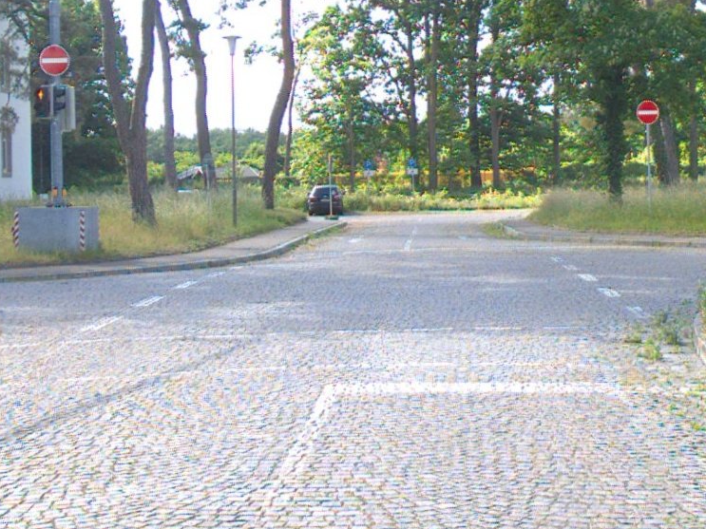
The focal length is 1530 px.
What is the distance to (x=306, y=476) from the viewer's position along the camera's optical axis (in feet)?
26.6

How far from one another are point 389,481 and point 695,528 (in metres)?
1.72

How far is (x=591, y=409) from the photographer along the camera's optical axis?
10325 mm

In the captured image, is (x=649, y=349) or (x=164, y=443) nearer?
(x=164, y=443)

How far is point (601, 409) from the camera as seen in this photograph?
33.8 feet

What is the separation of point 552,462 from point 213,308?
11593mm

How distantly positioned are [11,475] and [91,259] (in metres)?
23.2

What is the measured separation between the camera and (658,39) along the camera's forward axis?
136 feet

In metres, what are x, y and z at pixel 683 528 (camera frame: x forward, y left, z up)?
(6.82, -1.47, -1.12)

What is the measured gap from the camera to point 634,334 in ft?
48.2

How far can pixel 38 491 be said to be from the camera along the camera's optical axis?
8.11 m

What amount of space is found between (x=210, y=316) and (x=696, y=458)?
10532mm

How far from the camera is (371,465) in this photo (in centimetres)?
829

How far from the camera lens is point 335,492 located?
25.0ft

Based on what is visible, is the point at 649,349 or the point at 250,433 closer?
the point at 250,433

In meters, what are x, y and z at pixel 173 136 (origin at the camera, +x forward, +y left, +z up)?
(51.20, 5.92, 4.05)

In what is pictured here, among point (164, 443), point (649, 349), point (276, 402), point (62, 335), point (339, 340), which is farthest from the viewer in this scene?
point (62, 335)

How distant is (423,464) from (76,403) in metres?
4.00

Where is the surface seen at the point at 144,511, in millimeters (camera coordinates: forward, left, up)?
(7439, 980, -1112)

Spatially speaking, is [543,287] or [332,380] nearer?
[332,380]

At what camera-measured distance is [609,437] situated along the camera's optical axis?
9152mm

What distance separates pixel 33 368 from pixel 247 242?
26.7 m

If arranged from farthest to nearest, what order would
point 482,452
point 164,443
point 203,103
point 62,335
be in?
point 203,103, point 62,335, point 164,443, point 482,452
